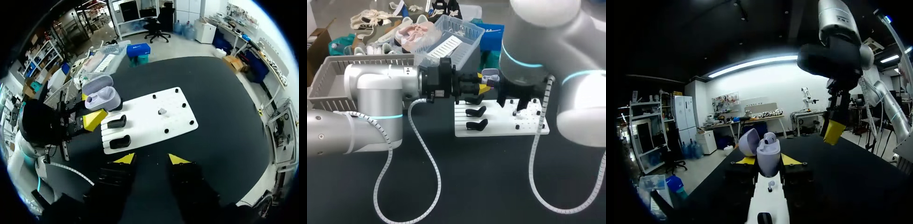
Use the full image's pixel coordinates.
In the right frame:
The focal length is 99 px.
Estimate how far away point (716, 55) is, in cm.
263.8
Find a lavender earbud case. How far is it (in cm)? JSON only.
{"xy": [768, 164], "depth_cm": 9.3}
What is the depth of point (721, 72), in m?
2.832
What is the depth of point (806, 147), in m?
0.482
